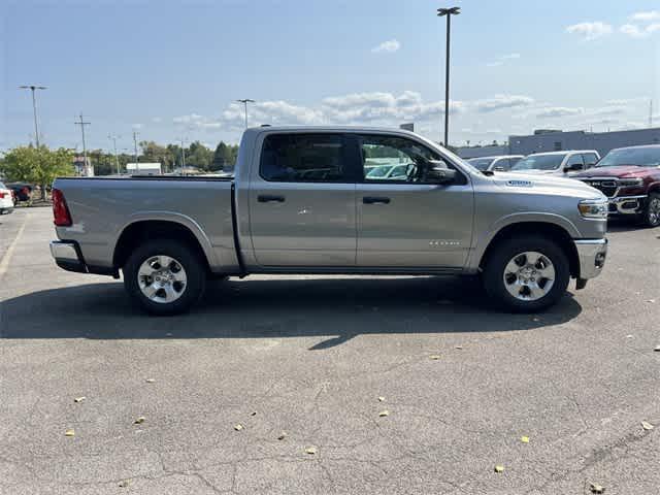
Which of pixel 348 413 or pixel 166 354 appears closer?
pixel 348 413

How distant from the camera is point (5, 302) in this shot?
656cm

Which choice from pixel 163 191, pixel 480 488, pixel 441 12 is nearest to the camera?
pixel 480 488

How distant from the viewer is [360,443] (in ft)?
10.3

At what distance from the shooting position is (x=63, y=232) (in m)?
5.66

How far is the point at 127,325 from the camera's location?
217 inches

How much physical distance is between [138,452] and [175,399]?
27.0 inches

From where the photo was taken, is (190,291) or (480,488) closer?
(480,488)

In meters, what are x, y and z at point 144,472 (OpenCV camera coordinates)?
(-1.02, 1.24, 2.86)

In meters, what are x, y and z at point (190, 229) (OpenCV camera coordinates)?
(-1.49, -0.19, 5.55)

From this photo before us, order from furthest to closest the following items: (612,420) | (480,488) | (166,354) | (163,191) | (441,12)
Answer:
(441,12)
(163,191)
(166,354)
(612,420)
(480,488)

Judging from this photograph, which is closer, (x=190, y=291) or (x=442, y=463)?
(x=442, y=463)

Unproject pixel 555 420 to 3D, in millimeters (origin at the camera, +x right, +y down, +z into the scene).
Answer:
(1458, 1118, 3367)

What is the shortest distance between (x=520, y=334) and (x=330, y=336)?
1831mm

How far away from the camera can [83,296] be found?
684 cm

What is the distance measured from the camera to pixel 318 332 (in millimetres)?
5156

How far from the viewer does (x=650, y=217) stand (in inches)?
487

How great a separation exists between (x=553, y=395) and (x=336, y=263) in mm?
2611

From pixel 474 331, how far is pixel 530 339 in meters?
0.52

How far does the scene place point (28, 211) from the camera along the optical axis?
25375 mm

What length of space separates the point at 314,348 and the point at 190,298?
172 centimetres

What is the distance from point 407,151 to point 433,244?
3.44 feet

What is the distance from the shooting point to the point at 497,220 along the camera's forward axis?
5.48 m
